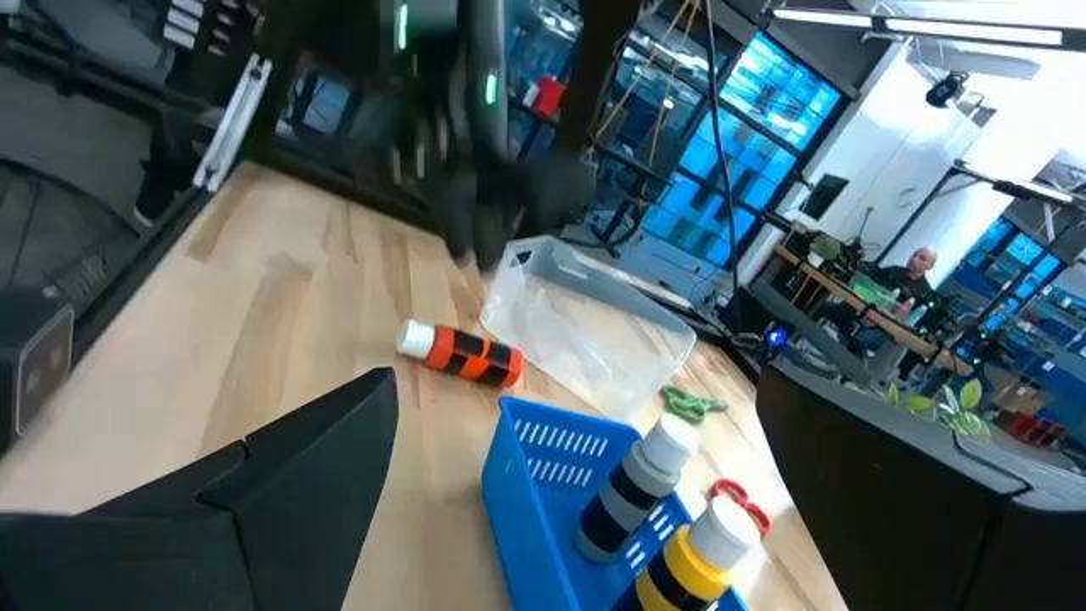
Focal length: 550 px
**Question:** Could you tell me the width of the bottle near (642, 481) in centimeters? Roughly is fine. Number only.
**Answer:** 3

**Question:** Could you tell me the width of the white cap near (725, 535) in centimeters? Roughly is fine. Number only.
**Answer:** 3

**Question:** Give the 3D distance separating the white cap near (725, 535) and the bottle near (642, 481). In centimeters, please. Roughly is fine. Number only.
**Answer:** 6

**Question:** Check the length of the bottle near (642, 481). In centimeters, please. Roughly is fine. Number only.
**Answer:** 10

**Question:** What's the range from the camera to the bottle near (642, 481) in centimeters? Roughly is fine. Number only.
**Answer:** 31

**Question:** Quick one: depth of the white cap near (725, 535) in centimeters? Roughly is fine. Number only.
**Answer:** 26

